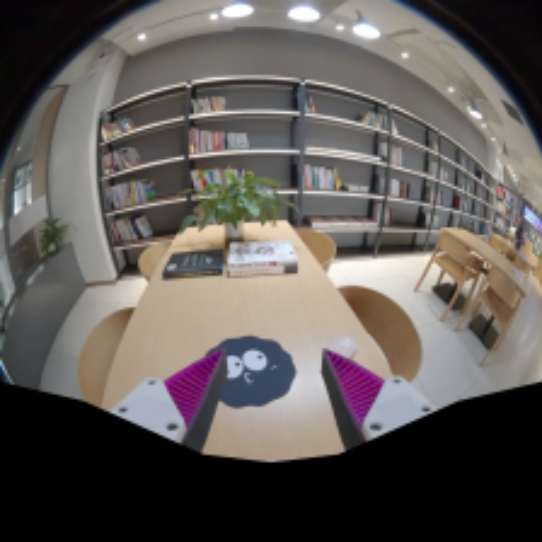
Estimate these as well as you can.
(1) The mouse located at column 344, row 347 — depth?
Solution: 461 mm.
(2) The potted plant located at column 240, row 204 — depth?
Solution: 810 mm.
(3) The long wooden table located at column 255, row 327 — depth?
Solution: 564 mm.
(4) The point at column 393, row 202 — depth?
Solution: 2589 mm.
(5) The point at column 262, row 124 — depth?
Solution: 1896 mm.
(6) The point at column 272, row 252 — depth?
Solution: 852 mm.
